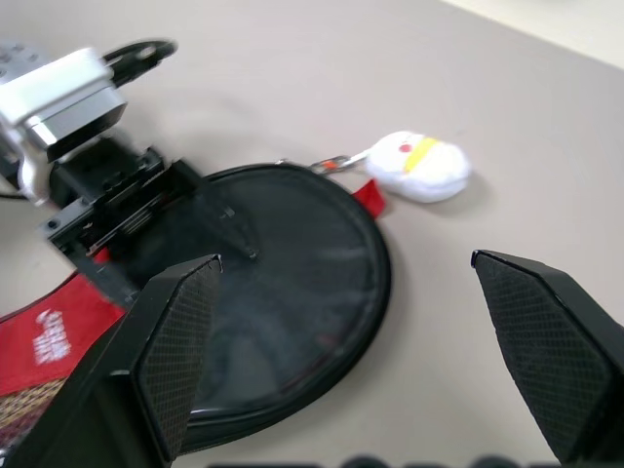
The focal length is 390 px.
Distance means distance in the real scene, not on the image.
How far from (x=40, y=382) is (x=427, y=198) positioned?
255 mm

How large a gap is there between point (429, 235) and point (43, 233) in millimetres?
221

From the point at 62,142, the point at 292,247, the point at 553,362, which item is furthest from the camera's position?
the point at 292,247

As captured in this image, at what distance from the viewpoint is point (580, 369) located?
64 mm

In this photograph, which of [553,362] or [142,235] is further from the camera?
[142,235]

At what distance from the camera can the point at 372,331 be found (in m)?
0.210

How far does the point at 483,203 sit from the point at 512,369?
0.665ft

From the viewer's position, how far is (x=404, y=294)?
0.238 metres

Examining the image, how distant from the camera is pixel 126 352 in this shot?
62 millimetres

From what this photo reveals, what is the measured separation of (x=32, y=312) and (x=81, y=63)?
0.508ft

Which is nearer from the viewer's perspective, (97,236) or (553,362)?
(553,362)

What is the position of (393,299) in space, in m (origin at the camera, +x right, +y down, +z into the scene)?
(0.053, 0.040, 0.235)

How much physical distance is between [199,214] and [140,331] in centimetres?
17.9

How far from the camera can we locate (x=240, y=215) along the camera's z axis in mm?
244

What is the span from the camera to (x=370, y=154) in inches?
11.15

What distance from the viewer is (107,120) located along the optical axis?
7.28 inches

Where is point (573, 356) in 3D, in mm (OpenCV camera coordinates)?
(46, 21, 65)

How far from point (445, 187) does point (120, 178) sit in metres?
0.198

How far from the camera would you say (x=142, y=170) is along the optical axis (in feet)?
0.675

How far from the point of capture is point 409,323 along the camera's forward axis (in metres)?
0.229

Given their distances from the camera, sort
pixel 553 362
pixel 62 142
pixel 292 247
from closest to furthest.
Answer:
pixel 553 362 → pixel 62 142 → pixel 292 247

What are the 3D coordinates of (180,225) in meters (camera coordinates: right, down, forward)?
(-0.077, -0.005, 0.236)
